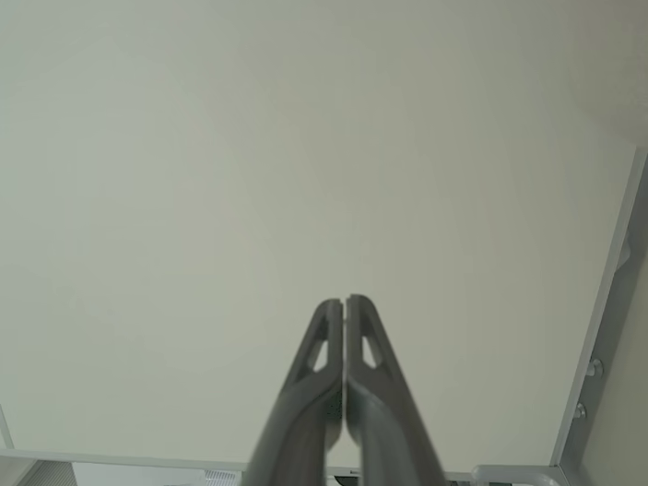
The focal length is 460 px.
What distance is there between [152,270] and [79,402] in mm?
325

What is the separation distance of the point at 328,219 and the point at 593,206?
16.56 inches

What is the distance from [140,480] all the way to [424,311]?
0.867m

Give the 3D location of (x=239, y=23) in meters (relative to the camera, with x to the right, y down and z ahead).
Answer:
(-0.122, -0.314, 0.639)

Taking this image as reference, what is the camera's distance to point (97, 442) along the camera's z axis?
2.959 feet

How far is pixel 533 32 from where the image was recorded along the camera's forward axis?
0.620m

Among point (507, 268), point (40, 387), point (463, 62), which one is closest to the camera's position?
point (463, 62)

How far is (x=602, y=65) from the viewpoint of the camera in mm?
283

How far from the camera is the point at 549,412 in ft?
2.732

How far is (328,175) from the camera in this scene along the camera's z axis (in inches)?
27.81

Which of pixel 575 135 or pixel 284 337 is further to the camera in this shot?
pixel 284 337

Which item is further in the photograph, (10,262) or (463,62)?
(10,262)

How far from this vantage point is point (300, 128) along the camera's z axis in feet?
2.247

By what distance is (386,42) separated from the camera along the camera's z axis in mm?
638

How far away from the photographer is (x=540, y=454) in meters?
0.867

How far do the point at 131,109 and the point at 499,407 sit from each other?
812 mm

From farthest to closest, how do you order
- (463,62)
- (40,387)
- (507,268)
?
(40,387) > (507,268) > (463,62)

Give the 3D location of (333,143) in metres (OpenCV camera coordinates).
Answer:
(0.013, -0.153, 0.689)

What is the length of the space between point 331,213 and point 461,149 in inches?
8.84

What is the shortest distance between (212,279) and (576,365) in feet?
2.165

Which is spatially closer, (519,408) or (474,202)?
(474,202)

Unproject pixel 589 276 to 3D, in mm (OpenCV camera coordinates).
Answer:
(442, 55, 737)

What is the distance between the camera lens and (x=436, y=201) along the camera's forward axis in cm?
71.3
